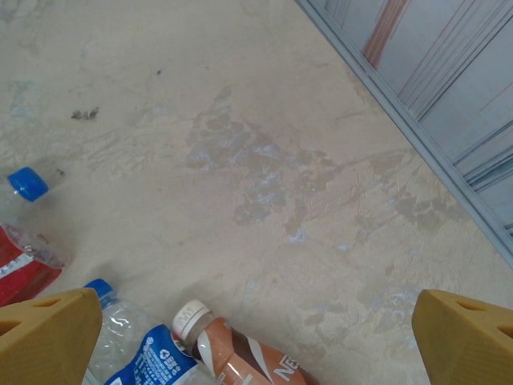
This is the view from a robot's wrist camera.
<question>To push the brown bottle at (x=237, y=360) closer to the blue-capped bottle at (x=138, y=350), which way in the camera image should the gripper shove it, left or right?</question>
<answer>left</answer>
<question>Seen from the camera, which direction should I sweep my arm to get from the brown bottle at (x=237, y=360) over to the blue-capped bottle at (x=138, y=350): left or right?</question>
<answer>left</answer>
